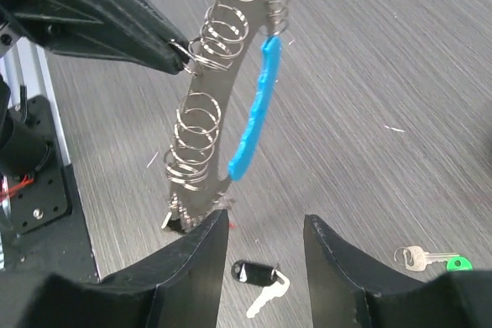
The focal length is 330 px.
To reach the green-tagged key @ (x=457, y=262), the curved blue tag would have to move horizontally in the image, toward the right.
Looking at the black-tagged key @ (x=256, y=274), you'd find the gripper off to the right in this shot.
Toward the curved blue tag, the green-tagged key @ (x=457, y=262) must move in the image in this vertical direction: up.
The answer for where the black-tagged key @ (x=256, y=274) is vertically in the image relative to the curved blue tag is down.
